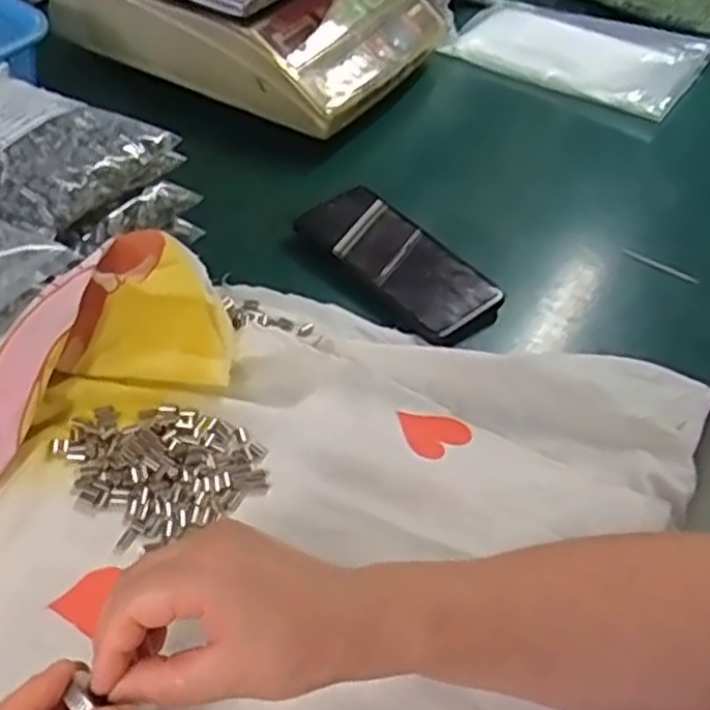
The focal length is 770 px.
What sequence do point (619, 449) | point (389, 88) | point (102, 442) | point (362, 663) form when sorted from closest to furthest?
1. point (362, 663)
2. point (102, 442)
3. point (619, 449)
4. point (389, 88)

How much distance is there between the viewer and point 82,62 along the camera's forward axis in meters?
0.790

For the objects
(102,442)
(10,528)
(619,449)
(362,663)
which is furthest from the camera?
(619,449)

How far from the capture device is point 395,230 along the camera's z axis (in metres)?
0.625

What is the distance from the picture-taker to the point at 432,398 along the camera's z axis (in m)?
0.507

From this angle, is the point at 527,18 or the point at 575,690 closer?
the point at 575,690

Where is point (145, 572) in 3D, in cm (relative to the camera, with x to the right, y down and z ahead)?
(-8.2, 8.5, 29.1)

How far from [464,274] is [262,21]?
0.975 feet

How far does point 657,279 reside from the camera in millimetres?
645

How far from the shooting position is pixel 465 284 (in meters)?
0.586

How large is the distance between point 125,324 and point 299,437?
0.129 meters

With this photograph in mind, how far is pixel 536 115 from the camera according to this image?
842 millimetres

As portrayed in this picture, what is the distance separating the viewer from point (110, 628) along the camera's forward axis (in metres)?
0.278

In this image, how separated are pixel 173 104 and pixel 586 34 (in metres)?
0.459

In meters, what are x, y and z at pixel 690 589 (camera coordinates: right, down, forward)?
(0.152, 0.108, 0.360)

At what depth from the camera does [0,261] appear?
1.385ft

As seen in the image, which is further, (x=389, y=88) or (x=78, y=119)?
(x=389, y=88)

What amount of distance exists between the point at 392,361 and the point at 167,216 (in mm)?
207

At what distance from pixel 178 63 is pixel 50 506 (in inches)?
18.57

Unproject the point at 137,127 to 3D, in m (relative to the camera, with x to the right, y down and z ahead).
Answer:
(-0.151, -0.156, 0.536)

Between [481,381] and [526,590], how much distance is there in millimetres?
176

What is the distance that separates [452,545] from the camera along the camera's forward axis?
1.415 feet

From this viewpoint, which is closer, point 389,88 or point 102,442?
point 102,442
